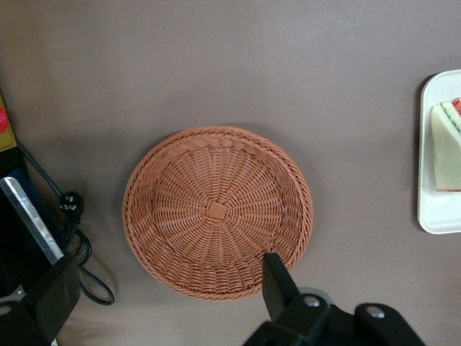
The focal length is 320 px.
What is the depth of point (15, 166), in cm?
49.9
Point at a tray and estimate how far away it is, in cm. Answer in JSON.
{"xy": [440, 218], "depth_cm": 52.2}
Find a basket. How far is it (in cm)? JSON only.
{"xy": [217, 211], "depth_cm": 52.3}
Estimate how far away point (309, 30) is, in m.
0.460
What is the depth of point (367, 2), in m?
0.447
